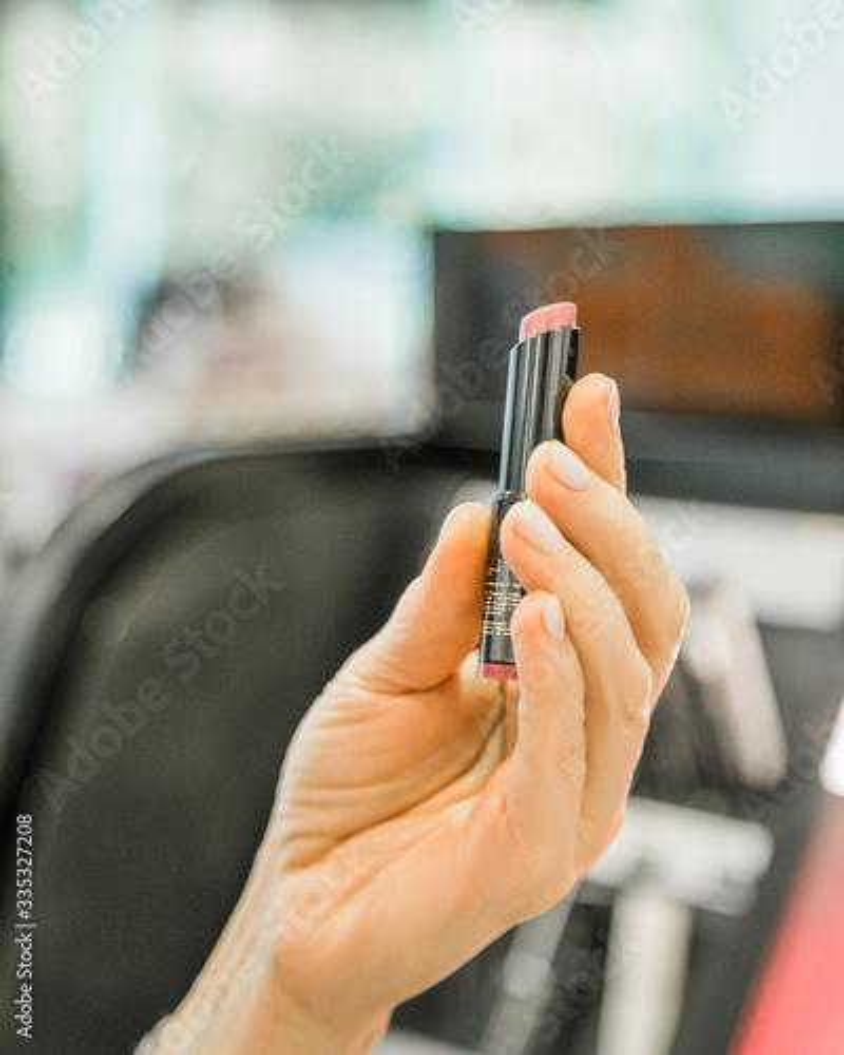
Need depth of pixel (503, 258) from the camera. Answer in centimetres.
46.6 centimetres
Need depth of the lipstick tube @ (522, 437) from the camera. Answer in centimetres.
33.3 centimetres
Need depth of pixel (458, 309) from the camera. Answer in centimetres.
47.9 centimetres
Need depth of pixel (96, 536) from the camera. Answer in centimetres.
40.4 centimetres
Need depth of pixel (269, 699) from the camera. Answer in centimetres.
46.6 centimetres
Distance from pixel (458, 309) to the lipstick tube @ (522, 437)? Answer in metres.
0.154 metres
